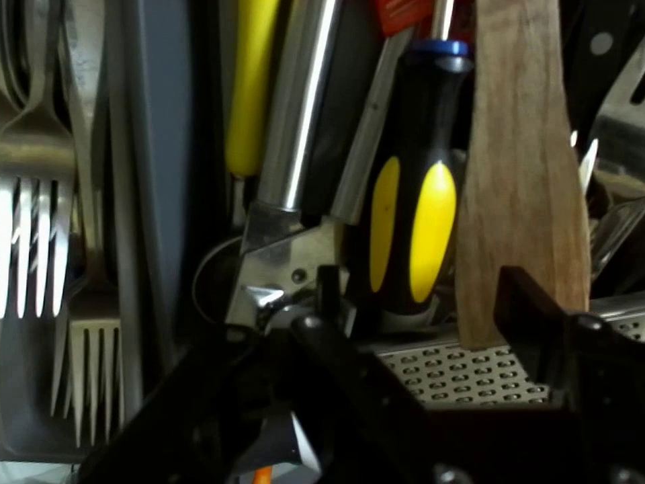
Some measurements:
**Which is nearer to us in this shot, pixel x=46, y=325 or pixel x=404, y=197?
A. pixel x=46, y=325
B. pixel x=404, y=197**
B.

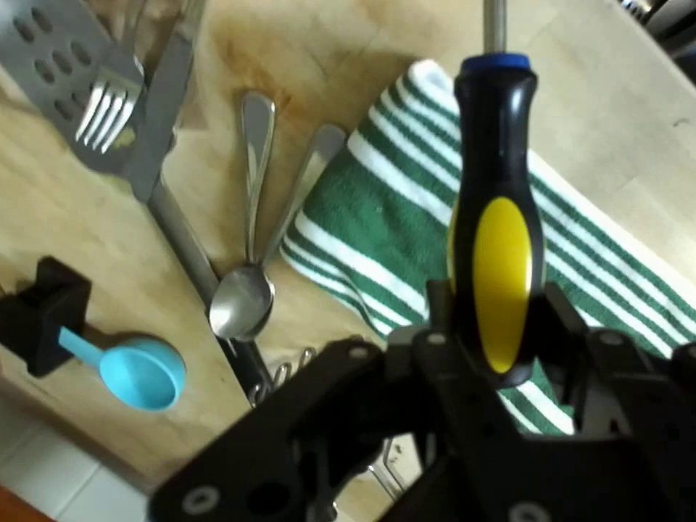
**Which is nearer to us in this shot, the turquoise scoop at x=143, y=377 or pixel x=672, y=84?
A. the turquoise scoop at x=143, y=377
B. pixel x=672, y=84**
B.

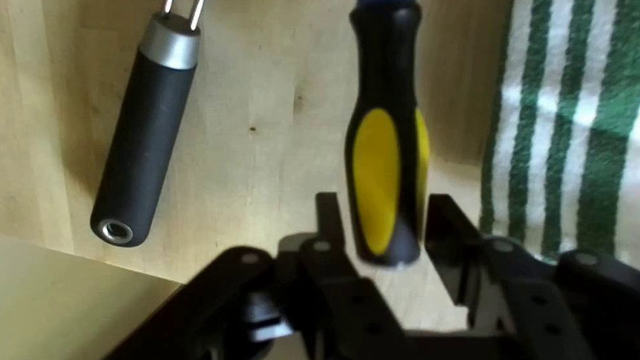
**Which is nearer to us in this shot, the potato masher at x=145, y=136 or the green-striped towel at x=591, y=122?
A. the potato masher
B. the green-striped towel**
B.

